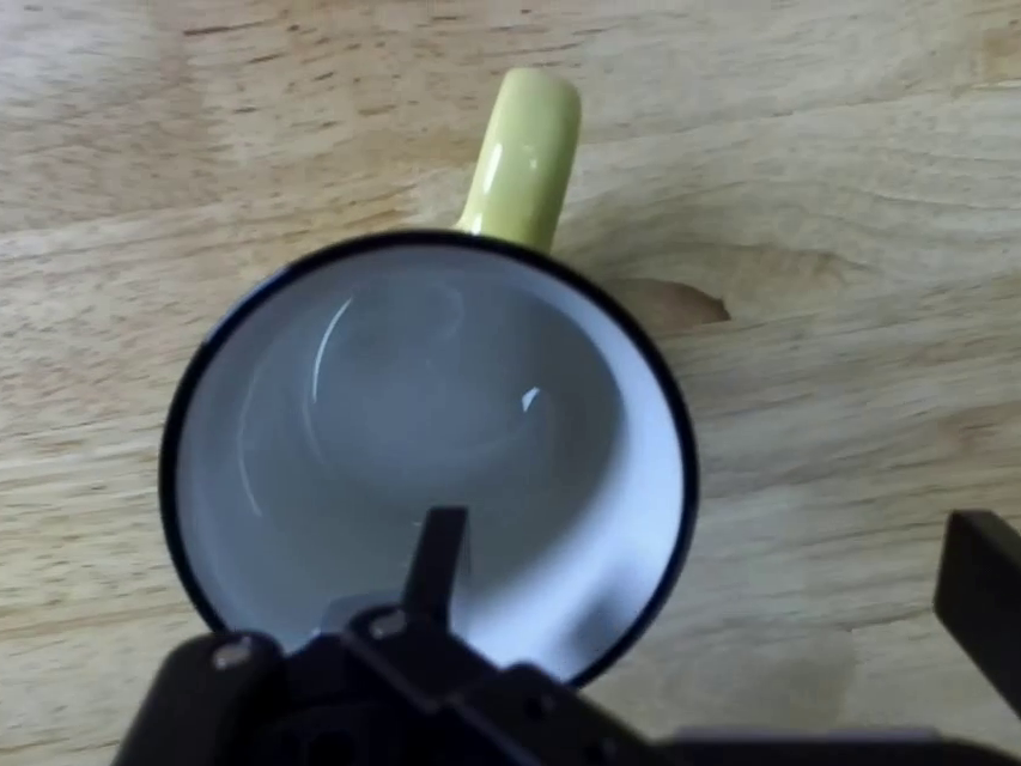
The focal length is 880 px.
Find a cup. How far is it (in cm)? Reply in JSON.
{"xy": [426, 375], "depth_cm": 23.1}
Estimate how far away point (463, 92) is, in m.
0.22
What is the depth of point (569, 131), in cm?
16.0
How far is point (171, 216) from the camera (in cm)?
22.3
